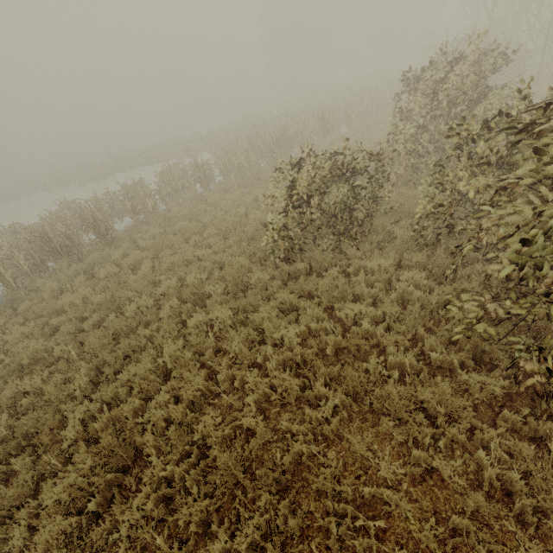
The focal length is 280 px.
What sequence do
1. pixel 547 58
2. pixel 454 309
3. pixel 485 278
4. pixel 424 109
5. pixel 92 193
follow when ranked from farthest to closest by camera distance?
pixel 92 193 → pixel 547 58 → pixel 424 109 → pixel 485 278 → pixel 454 309

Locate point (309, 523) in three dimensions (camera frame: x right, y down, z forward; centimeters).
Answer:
(37, 273, 306)

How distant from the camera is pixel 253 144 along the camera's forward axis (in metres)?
16.9

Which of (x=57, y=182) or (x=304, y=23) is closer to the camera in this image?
(x=57, y=182)

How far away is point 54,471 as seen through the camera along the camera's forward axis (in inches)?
180

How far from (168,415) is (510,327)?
18.4 feet

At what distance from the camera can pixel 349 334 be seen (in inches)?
198

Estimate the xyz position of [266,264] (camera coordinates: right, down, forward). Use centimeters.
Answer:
(-27, -32, 759)

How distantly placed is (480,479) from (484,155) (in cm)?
462

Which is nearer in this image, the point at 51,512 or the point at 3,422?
the point at 51,512

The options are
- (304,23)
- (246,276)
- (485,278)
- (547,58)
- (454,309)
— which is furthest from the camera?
(304,23)

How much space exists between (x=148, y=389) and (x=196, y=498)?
81.3 inches

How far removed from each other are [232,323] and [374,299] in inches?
122

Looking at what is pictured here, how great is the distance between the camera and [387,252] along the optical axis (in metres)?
6.71

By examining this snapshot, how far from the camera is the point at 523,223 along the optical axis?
2777mm

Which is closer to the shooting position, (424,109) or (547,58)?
(424,109)

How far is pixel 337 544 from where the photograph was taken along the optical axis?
110 inches

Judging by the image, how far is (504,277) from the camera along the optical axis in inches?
174

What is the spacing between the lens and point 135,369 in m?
5.64

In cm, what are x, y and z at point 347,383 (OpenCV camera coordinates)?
(107, 160, 416)

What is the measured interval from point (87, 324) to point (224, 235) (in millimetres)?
4829
